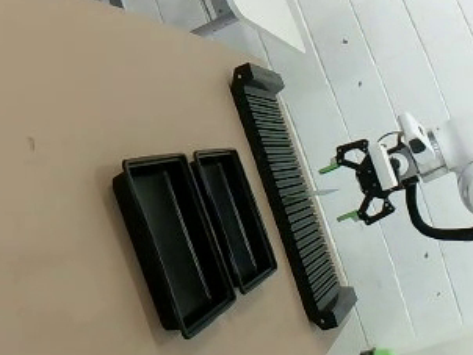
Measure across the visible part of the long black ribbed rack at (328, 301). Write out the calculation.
True size ≈ 47.9 cm
Edge pixels: (249, 65), (337, 324)
Apparent size = √((337 - 249)² + (324 - 65)²) = 274 px
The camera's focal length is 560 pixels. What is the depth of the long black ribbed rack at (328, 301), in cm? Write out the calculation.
Distance = focal length × true size / apparent size = 560 × 47.9 / 274 = 97.9 cm
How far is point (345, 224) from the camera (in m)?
2.14
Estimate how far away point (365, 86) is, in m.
2.04
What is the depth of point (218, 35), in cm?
224.7
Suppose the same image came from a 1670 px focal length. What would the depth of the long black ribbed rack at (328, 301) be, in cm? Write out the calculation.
Distance = focal length × true size / apparent size = 1670 × 47.9 / 274 = 291.9 cm
